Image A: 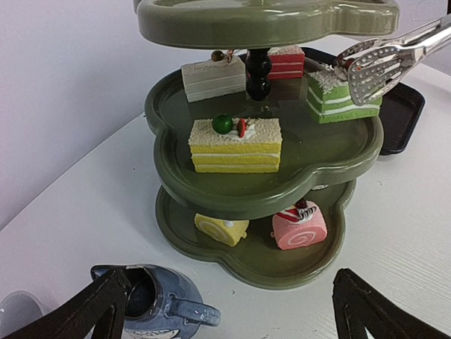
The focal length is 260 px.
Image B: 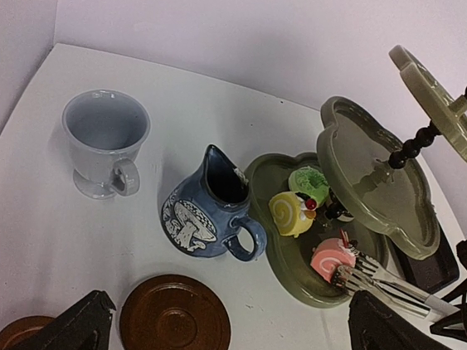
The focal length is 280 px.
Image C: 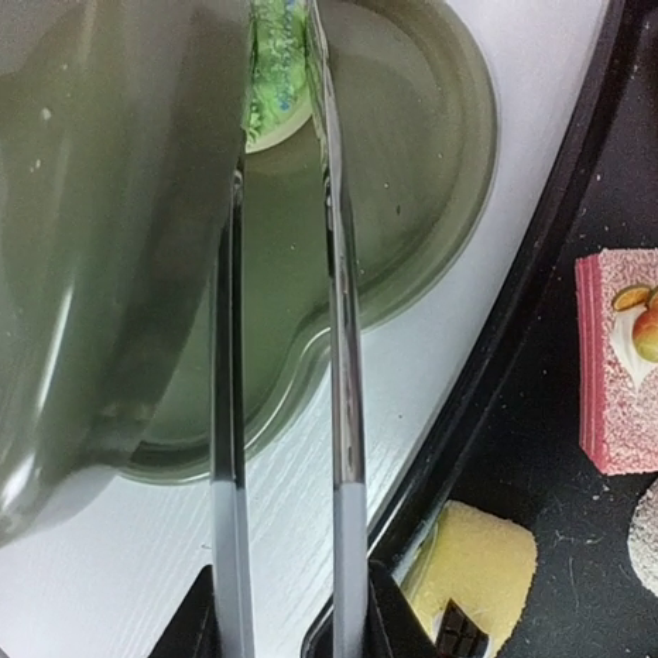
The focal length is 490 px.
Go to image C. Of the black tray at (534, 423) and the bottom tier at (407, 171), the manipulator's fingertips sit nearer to the black tray.
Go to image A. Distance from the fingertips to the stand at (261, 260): 192 mm.
